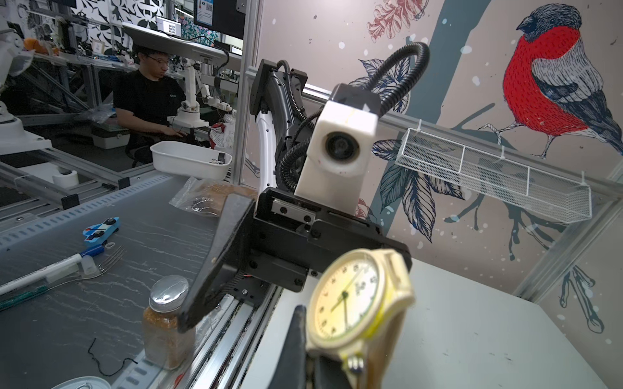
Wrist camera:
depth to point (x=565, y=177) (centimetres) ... 53
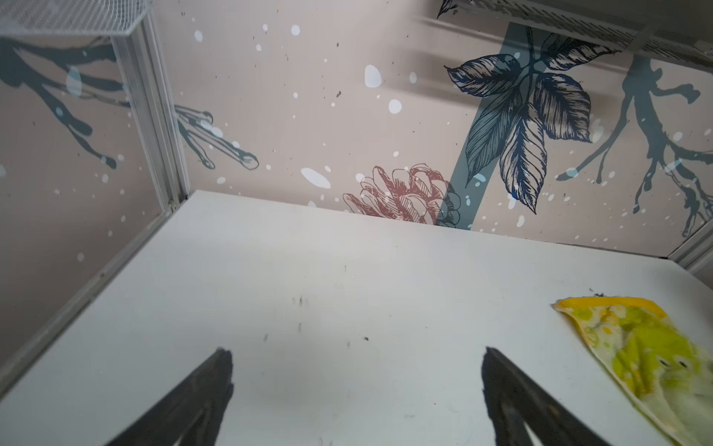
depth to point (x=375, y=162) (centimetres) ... 50
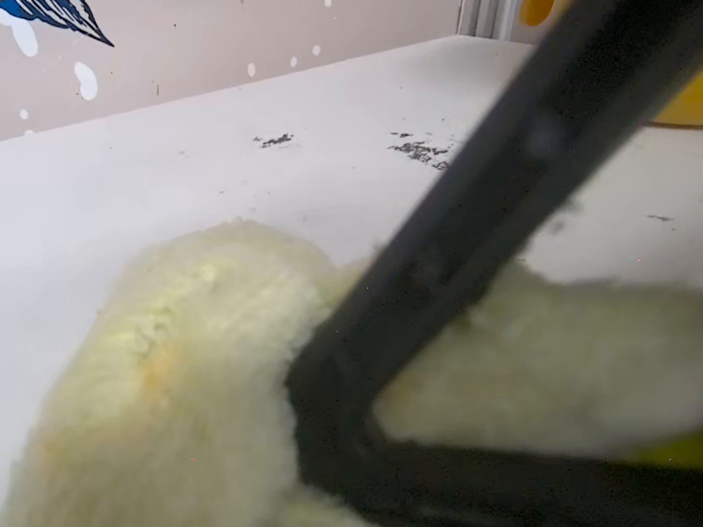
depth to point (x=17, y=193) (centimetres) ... 30
